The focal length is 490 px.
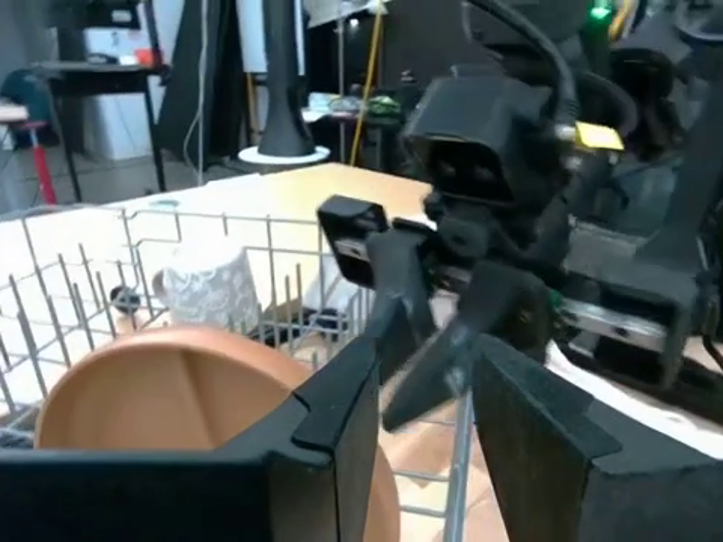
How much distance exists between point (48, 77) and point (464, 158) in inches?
128.55

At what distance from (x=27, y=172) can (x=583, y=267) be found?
3589mm

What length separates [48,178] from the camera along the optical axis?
274.6 centimetres

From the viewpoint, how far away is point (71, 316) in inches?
27.29

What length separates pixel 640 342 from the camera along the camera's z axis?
191 millimetres

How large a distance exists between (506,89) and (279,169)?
2015mm

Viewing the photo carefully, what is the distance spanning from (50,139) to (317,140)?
1.78 meters

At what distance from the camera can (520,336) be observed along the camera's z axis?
203 mm

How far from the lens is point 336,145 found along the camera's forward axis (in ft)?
8.64

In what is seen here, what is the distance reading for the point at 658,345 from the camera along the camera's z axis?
0.19 metres

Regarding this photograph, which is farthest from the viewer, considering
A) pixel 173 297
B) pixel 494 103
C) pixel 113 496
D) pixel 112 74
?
pixel 112 74

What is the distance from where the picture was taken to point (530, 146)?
19.3cm

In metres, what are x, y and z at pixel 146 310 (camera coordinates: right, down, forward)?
(-0.301, 0.056, 0.691)

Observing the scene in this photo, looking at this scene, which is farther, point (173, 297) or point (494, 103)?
point (173, 297)

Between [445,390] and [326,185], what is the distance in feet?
4.17

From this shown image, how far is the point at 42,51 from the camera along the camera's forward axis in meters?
3.13

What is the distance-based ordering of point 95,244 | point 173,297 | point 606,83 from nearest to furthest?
point 606,83, point 173,297, point 95,244

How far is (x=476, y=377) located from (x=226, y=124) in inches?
170.33

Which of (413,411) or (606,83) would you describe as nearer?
(413,411)

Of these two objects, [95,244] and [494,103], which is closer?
[494,103]

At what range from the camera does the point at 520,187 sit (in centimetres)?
20.0

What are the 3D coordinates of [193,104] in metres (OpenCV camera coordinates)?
(-1.311, -1.301, 3.848)

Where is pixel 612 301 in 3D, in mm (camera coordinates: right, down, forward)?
(101, 12, 193)
